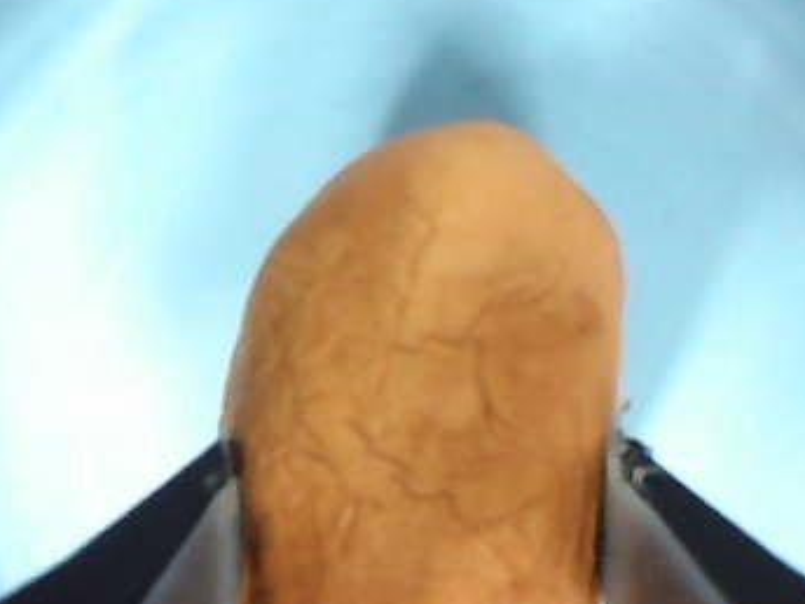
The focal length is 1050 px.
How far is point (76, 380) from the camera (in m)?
0.177
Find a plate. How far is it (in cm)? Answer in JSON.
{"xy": [43, 188], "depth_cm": 16.8}
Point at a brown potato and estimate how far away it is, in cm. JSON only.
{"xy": [422, 380], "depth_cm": 11.3}
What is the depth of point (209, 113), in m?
0.170
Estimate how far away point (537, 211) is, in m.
0.124
